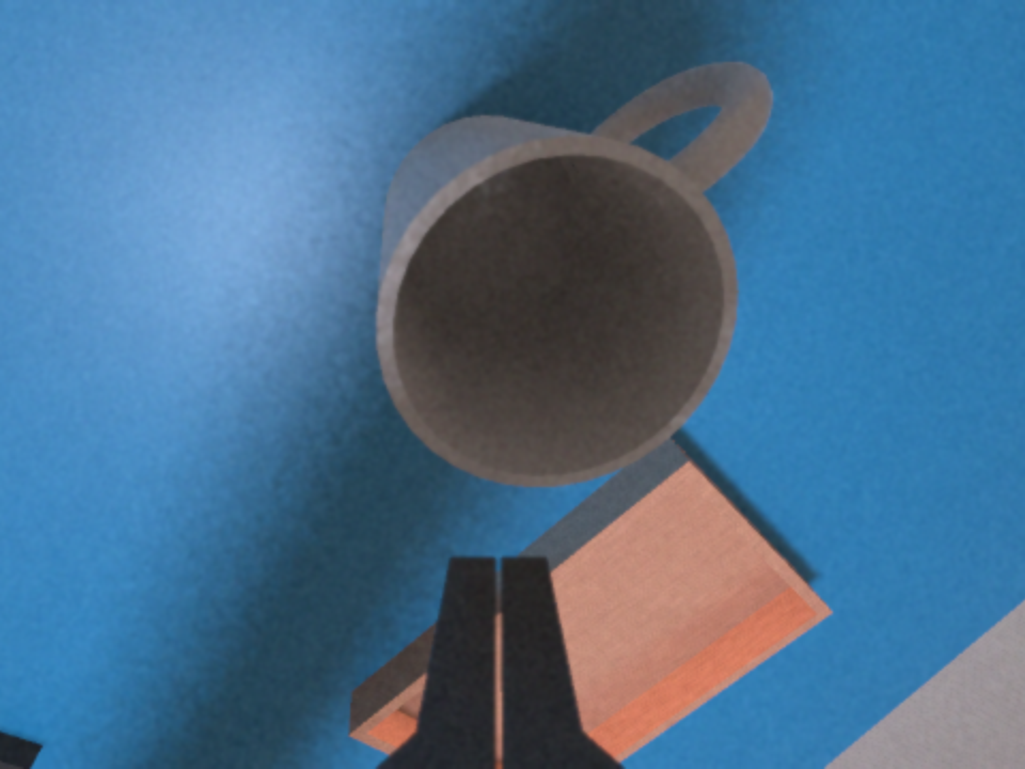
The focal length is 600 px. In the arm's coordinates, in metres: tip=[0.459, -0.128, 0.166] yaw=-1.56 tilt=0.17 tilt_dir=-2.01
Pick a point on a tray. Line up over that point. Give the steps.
Tray: at (635, 609)
Where the gripper would land: (447, 348)
Gap right in the picture ≈ 0.089 m
Gap up in the picture ≈ -0.151 m
Picture right, in the arm's axes = (cos(yaw), sin(yaw)) = (cos(-1.56), sin(-1.56)) = (0.011, -1.000)
Picture up, in the arm's axes = (-sin(yaw), cos(yaw)) = (1.000, 0.011)
Move = gap right × picture right + gap up × picture up = 0.089 × (0.011, -1.000) + (-0.151) × (1.000, 0.011) = (-0.150, -0.091) m
New position = tip + move = (0.459, -0.128) + (-0.150, -0.091) = (0.309, -0.219) m
Length of the move = √((-0.150)² + (-0.091)²) = 0.175 m
Lined up already (within 0.02 m)? 0.175 ≥ 0.02, so no
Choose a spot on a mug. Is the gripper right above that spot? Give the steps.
Mug: at (562, 283)
Where the gripper would land: (447, 348)
Gap right in the picture ≈ 0.042 m
Gap up in the picture ≈ 0.027 m
Picture right, in the arm's axes = (cos(yaw), sin(yaw)) = (cos(-1.56), sin(-1.56)) = (0.011, -1.000)
Picture up, in the arm's axes = (-sin(yaw), cos(yaw)) = (1.000, 0.011)
Move = gap right × picture right + gap up × picture up = 0.042 × (0.011, -1.000) + 0.027 × (1.000, 0.011) = (0.027, -0.042) m
New position = tip + move = (0.459, -0.128) + (0.027, -0.042) = (0.486, -0.170) m
Length of the move = √(0.027² + (-0.042)²) = 0.050 m
Lined up (within 0.02 m)? 0.050 ≥ 0.02, so no
